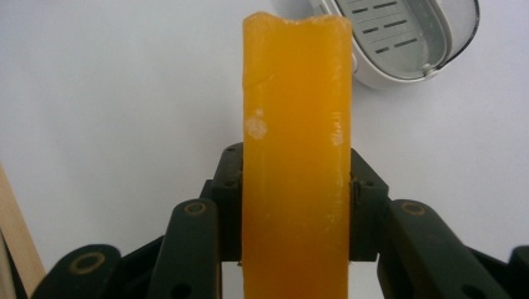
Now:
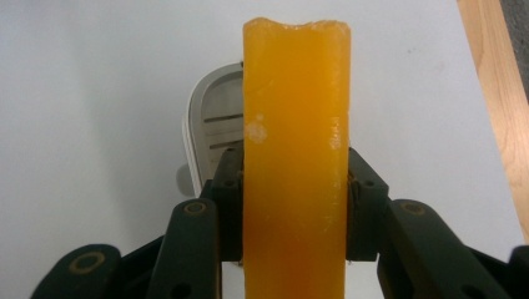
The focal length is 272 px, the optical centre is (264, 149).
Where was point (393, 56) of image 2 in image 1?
out of view
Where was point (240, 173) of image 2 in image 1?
on the gripper
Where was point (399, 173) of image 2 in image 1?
[483, 18]
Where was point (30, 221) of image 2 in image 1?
[174, 116]
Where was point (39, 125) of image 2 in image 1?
[163, 35]
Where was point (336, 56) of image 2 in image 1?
moved
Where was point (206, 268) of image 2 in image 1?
on the gripper
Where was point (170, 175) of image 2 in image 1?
hidden
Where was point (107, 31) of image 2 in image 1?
out of view
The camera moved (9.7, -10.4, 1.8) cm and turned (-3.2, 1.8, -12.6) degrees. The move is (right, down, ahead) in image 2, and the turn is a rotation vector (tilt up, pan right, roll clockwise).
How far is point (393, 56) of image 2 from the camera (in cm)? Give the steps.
In image 1: out of view, so can't triangulate
Depth by eye ≈ 22.2 cm
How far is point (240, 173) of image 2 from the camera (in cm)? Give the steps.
In image 1: it moves with the camera, so can't triangulate
Depth by eye ≈ 8.6 cm
